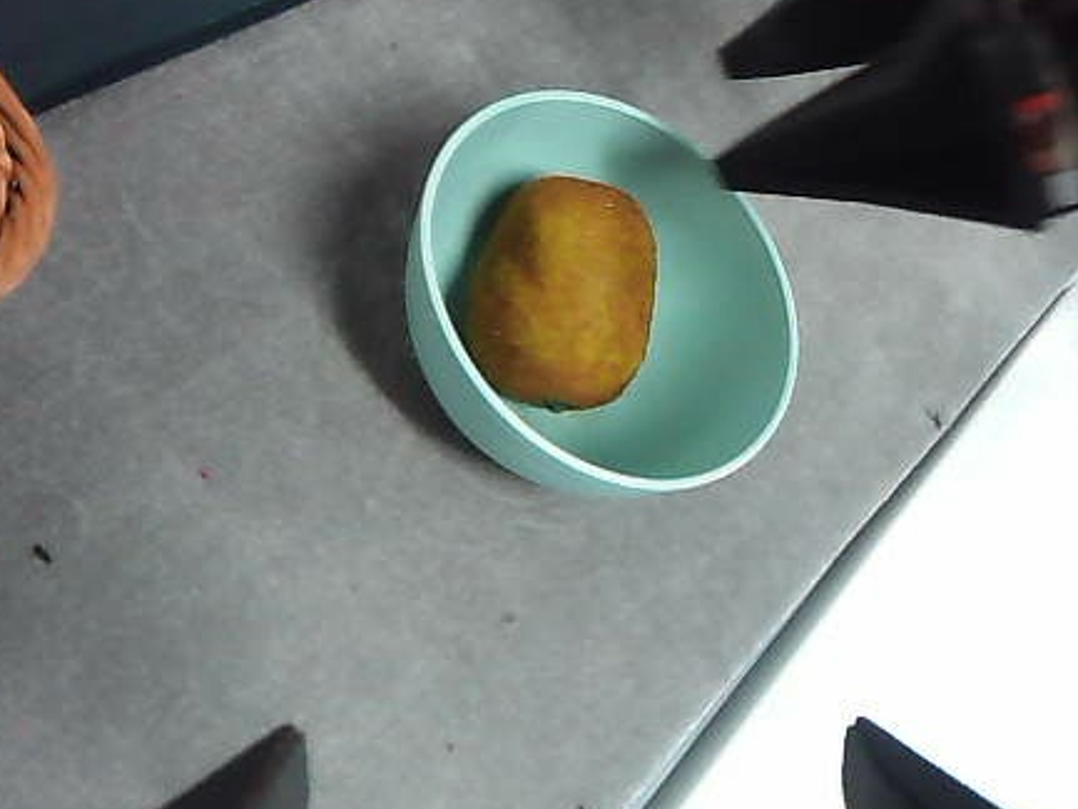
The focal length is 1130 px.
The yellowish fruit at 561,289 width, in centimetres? 5.6
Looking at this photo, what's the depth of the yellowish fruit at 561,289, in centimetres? 31.6
